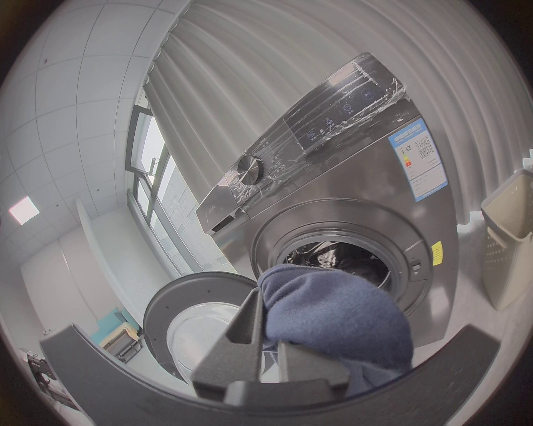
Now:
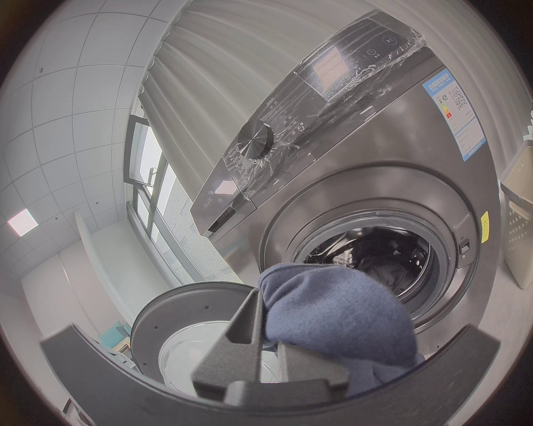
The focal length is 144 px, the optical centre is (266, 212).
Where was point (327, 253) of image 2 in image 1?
[313, 251]
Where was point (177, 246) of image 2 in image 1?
[176, 233]
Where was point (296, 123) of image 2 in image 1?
[280, 163]
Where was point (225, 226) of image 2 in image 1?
[225, 228]
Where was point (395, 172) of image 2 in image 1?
[352, 206]
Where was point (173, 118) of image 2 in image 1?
[176, 113]
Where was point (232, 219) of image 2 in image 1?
[231, 223]
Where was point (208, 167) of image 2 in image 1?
[209, 162]
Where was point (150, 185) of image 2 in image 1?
[151, 174]
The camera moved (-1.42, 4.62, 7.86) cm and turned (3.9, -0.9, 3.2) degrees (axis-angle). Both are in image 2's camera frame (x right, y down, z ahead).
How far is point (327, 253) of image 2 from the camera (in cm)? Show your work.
Match in image 1: (313, 251)
Lens distortion: small
Without the rotation = (313, 251) rotated by (-3.9, 0.9, -3.2) degrees = (319, 259)
Shift in x = 319 − 327 = -8 px, too small to triangulate
Depth by eye ≈ 56.3 cm
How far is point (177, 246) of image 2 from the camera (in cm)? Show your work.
Match in image 1: (176, 233)
Lens distortion: too large to triangulate
Depth by eye ≈ 226.2 cm
